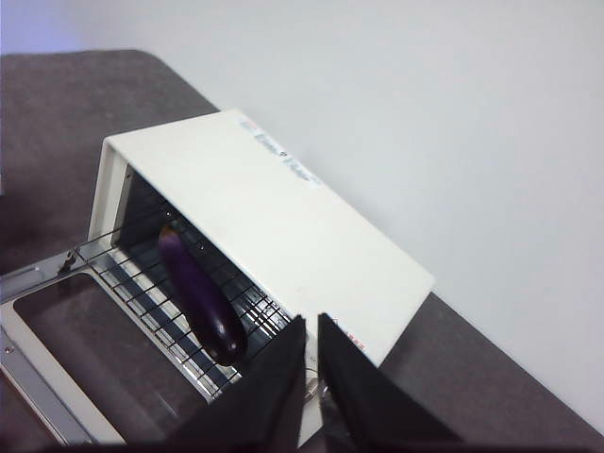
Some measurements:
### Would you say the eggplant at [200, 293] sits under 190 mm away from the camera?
no

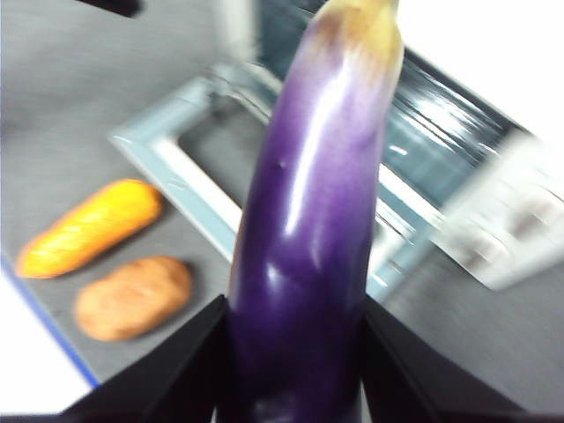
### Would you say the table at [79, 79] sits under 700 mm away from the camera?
yes

